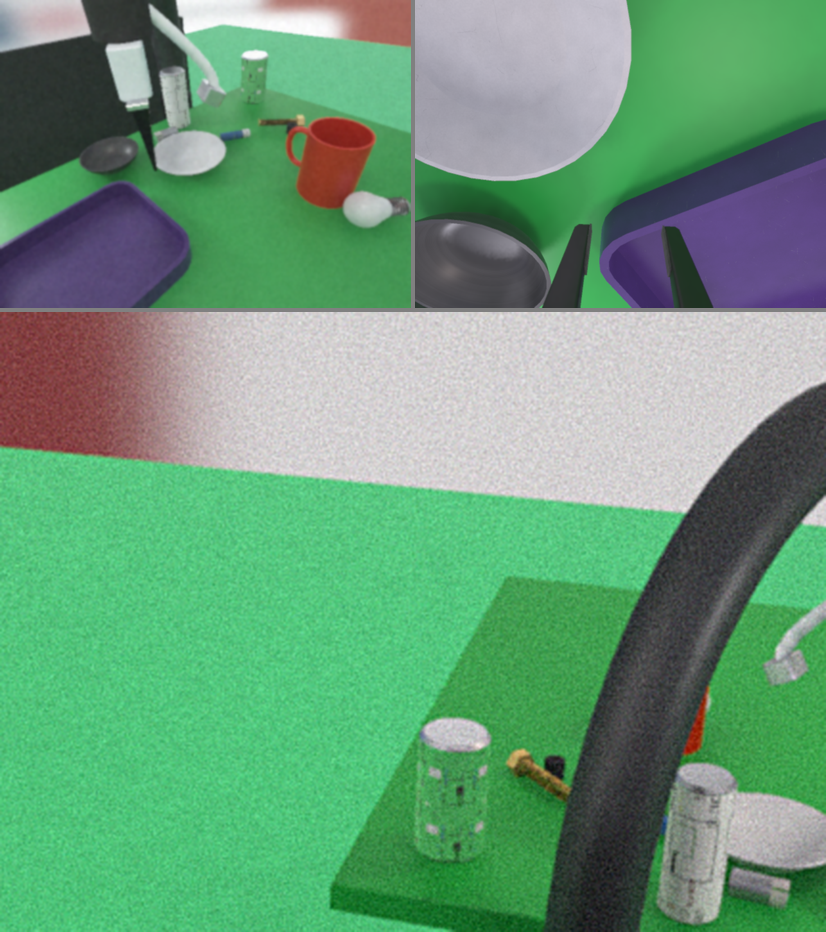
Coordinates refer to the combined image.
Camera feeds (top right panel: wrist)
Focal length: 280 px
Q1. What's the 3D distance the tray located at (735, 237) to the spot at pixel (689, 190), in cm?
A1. 7.1 centimeters

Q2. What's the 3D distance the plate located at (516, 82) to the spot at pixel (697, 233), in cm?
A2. 16.0 centimeters

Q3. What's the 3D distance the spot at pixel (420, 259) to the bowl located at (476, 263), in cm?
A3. 3.9 centimeters

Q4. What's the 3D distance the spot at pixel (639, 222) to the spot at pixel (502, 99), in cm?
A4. 10.6 centimeters

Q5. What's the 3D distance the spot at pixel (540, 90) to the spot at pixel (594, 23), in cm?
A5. 4.7 centimeters

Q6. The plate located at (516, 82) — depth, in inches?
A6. 5.8 inches

